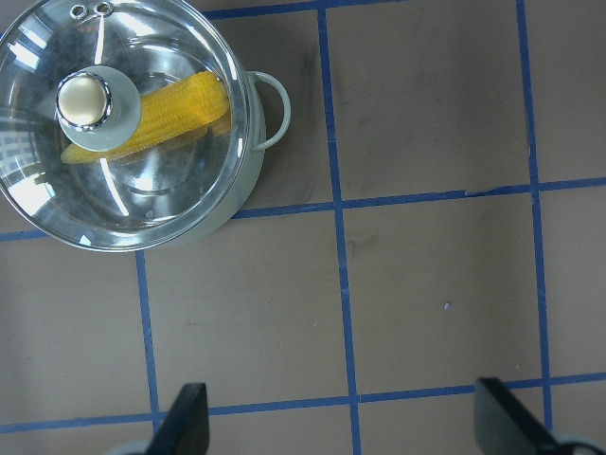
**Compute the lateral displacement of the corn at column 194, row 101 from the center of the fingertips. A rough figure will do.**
left 5 inches

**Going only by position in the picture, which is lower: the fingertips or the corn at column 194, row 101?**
the fingertips

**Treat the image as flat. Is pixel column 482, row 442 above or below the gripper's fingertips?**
below

